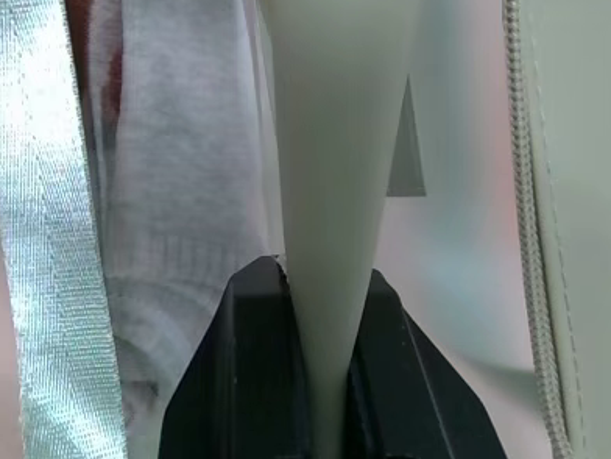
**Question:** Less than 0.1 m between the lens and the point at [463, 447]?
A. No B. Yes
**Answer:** B

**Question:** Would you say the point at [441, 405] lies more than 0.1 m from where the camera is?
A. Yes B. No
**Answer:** B

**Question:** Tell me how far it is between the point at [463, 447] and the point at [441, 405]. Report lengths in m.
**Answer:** 0.005 m

